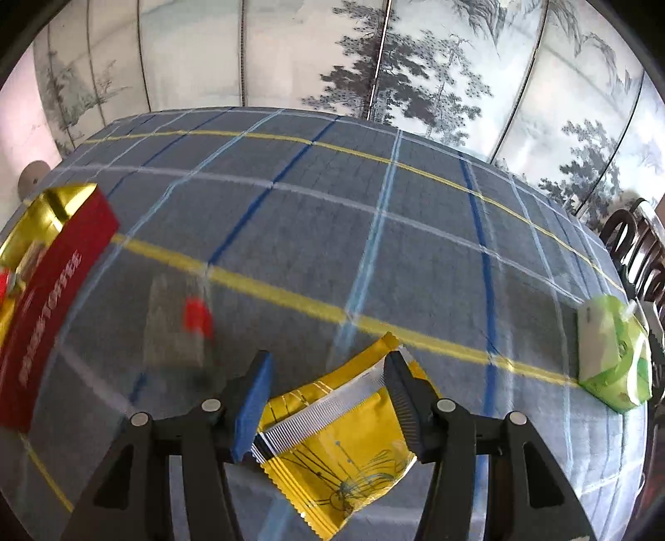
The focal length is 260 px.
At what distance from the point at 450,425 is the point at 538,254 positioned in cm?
27.8

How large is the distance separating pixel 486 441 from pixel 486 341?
0.12 meters

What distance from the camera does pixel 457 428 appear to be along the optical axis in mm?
61

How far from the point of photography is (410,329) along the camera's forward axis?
15.7 cm

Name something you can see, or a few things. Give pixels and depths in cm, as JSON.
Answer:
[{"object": "yellow snack packet", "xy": [337, 454], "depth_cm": 9.9}, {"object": "plaid counter", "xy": [374, 233], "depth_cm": 20.1}]

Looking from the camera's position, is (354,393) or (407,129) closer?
(354,393)

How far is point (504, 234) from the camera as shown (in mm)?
230

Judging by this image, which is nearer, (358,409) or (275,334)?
(358,409)

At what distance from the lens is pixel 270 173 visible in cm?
23.9

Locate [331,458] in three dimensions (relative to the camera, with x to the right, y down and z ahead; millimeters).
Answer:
(1, 77, 98)

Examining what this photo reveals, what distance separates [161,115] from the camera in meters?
0.37

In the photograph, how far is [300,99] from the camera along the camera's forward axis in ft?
2.37

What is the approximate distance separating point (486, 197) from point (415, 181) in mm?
108

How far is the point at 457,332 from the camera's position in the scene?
158 mm

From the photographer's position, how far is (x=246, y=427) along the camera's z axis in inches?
2.81

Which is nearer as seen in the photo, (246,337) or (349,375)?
(349,375)

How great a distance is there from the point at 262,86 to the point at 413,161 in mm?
793

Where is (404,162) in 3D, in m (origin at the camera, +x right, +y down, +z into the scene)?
(0.096, -0.157, 0.284)
